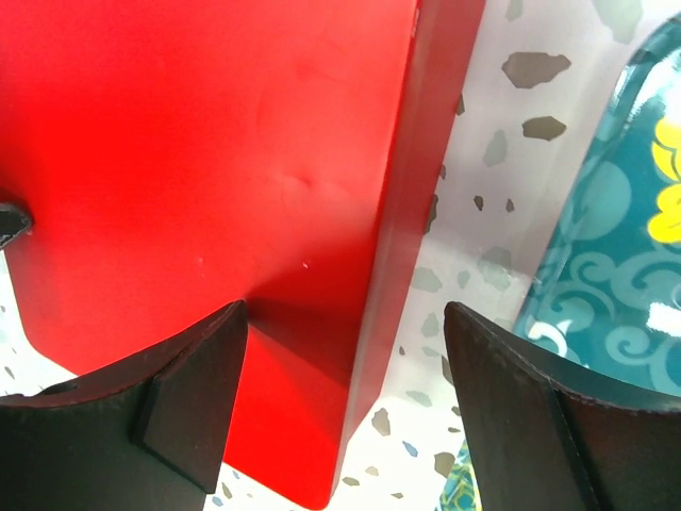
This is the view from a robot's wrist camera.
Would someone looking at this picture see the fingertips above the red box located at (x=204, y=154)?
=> No
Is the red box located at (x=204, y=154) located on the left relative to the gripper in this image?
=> Yes
